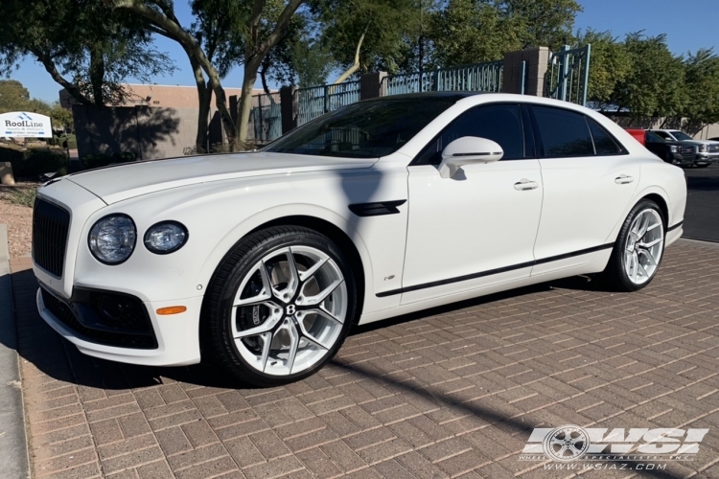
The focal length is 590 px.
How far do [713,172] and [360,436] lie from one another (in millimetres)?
23645

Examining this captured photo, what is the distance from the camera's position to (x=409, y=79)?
36.1ft

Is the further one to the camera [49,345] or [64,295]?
[49,345]

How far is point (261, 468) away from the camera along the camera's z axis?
249 centimetres

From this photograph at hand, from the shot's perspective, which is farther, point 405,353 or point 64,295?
point 405,353

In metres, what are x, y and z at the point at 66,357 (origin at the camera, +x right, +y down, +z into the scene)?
(-1.82, 0.73, 3.64)

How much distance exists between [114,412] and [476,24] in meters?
32.7

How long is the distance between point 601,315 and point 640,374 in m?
1.15

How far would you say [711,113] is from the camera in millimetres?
39719

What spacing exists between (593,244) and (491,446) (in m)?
2.61

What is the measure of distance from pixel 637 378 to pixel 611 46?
37501 mm

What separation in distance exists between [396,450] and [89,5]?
46.1 feet

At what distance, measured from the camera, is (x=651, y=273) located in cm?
538

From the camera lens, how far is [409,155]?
3658 millimetres

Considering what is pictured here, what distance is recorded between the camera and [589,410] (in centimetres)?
304

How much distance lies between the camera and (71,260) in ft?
9.58

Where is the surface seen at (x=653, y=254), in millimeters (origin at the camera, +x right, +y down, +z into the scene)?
(2695, 136, 5379)

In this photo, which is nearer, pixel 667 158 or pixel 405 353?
pixel 405 353

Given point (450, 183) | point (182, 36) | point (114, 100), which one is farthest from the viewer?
point (114, 100)

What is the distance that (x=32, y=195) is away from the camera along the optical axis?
11023 millimetres

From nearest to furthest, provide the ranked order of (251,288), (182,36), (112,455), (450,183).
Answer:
(112,455) < (251,288) < (450,183) < (182,36)

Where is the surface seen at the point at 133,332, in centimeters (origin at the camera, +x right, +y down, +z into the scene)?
(-110, 46, 286)

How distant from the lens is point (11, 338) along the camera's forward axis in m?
3.87
